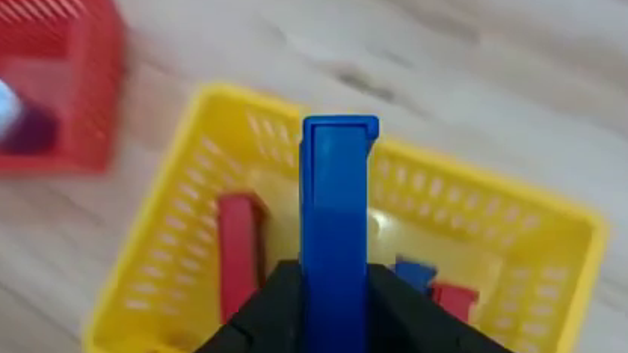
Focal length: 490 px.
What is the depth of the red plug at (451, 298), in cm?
17.5
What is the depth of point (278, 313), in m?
0.08
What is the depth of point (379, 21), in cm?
25.1
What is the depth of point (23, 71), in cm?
27.4
